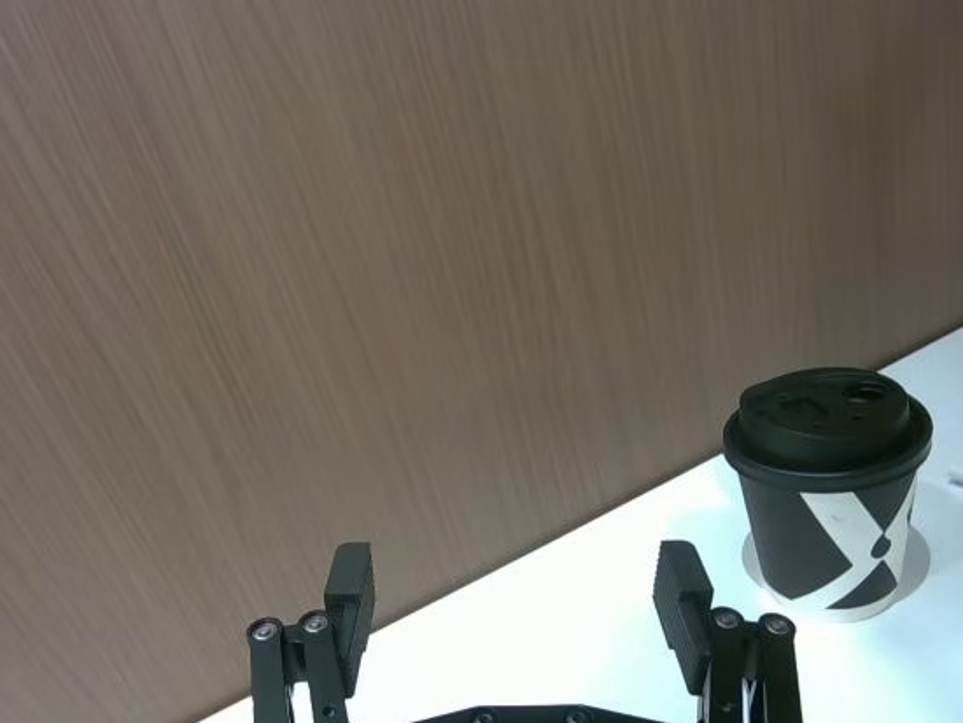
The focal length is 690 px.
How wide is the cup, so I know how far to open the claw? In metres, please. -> 0.078 meters
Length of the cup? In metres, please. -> 0.120 meters
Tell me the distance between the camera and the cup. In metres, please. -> 0.290 meters
